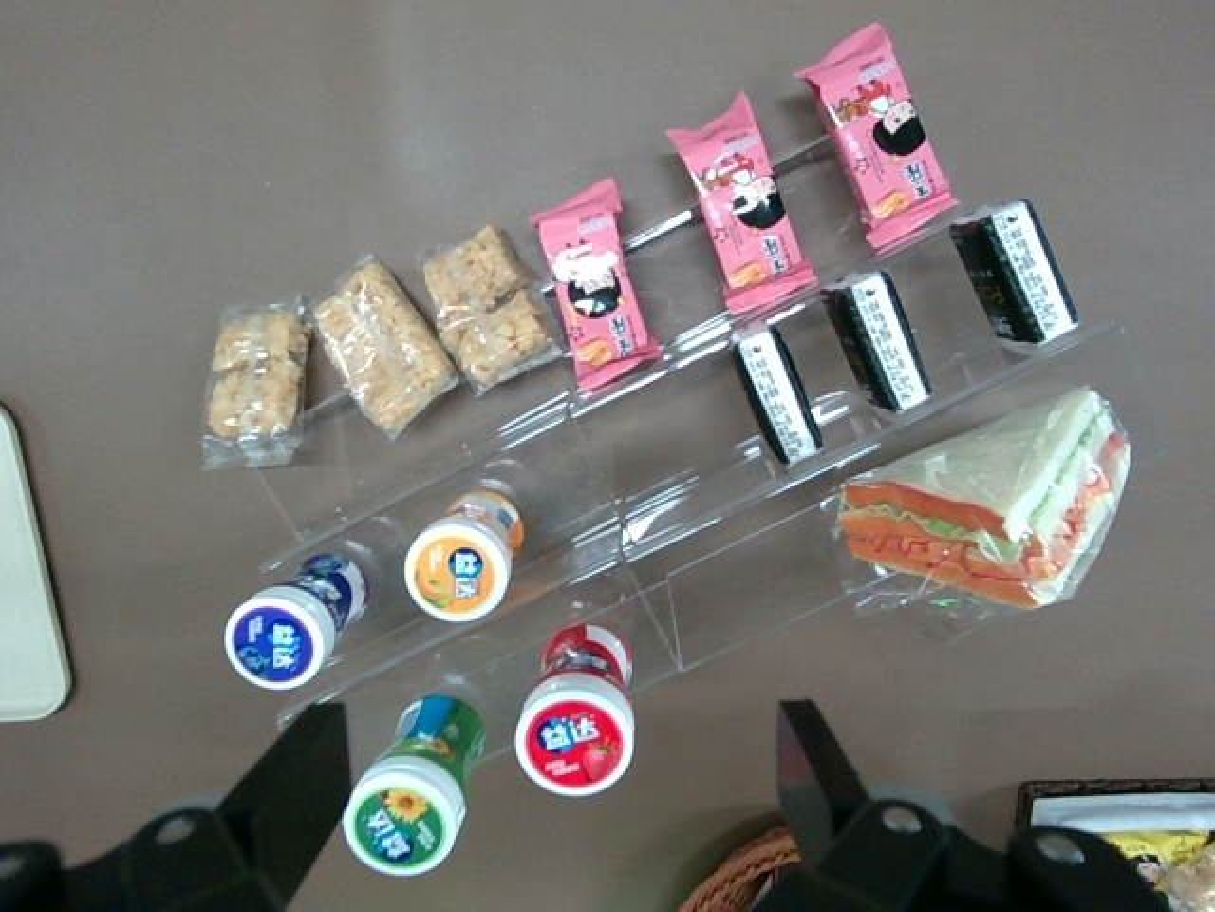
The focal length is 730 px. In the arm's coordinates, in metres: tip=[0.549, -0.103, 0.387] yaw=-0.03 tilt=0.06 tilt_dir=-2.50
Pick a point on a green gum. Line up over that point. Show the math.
Green gum: pixel (409, 814)
Going straight down, the gripper lands at: (631, 439)
Error right in the image ≈ -0.101 m
Error up in the image ≈ -0.145 m
Image right, in the arm's axes = (cos(yaw), sin(yaw)) = (cos(-0.03), sin(-0.03)) = (1.000, -0.030)
Image up, in the arm's axes = (-sin(yaw), cos(yaw)) = (0.030, 1.000)
Move = error right · image right + error up · image up = -0.101 · (1.000, -0.030) + (-0.145) · (0.030, 1.000) = (-0.105, -0.142) m
Goal = tip + move = (0.549, -0.103) + (-0.105, -0.142) = (0.444, -0.245) m
Length of the move = √((-0.105)² + (-0.142)²) = 0.177 m
Lined up already (within 0.02 m)? 0.177 ≥ 0.02, so no
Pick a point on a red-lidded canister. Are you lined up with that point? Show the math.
Red-lidded canister: pixel (576, 728)
Going straight down, the gripper lands at: (631, 439)
Error right in the image ≈ -0.019 m
Error up in the image ≈ -0.101 m
Image right, in the arm's axes = (cos(yaw), sin(yaw)) = (cos(-0.03), sin(-0.03)) = (1.000, -0.030)
Image up, in the arm's axes = (-sin(yaw), cos(yaw)) = (0.030, 1.000)
Move = error right · image right + error up · image up = -0.019 · (1.000, -0.030) + (-0.101) · (0.030, 1.000) = (-0.022, -0.100) m
Goal = tip + move = (0.549, -0.103) + (-0.022, -0.100) = (0.527, -0.203) m
Length of the move = √((-0.022)² + (-0.100)²) = 0.102 m
Lined up (within 0.02 m)? 0.102 ≥ 0.02, so no
